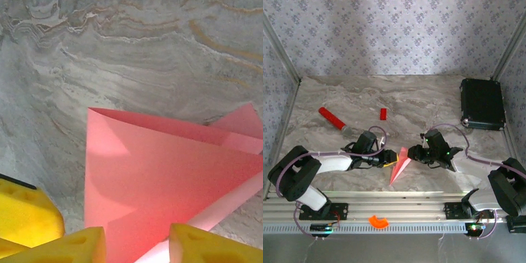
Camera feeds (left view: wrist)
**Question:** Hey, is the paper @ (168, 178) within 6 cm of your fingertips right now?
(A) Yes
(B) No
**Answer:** A

